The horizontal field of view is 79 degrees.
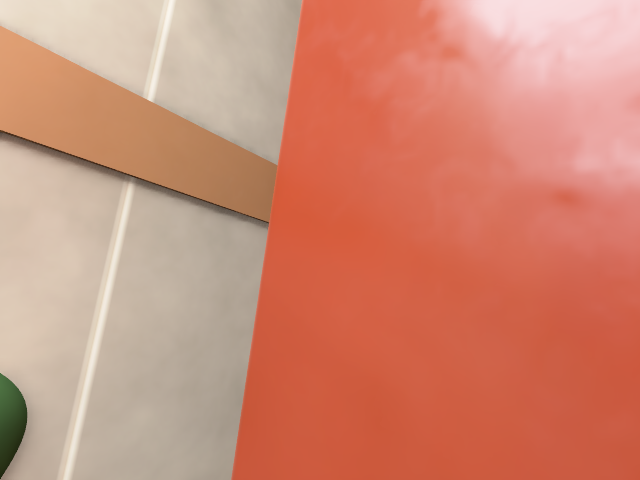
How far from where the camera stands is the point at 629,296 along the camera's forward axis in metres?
0.171

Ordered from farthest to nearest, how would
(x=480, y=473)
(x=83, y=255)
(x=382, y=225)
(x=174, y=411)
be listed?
(x=174, y=411), (x=83, y=255), (x=382, y=225), (x=480, y=473)

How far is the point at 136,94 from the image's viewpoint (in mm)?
480

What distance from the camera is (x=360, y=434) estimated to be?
23.9 cm

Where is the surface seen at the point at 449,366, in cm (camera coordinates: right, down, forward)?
(7.1, 7.0, 21.4)

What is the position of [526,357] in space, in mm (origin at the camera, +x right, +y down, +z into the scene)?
(102, 58, 191)

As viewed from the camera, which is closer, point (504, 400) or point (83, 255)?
point (504, 400)

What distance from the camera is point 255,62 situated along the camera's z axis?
638 millimetres

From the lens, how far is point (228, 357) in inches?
22.86

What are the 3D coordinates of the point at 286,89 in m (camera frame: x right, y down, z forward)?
(-0.060, -0.268, 0.692)

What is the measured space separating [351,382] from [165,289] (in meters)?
0.341

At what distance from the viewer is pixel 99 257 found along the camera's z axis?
17.65 inches

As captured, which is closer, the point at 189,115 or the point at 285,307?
the point at 285,307

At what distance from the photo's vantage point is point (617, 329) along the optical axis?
0.172 metres

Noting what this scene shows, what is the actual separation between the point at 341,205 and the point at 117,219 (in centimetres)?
31.2

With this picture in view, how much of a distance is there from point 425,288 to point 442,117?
0.364 ft

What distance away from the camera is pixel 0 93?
0.378m

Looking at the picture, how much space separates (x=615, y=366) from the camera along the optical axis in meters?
0.169

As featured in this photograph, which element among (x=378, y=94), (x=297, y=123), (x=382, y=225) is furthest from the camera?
(x=297, y=123)

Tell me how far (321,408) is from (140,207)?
35.4cm

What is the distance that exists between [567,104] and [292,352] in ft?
0.761

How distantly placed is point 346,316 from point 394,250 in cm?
5.6
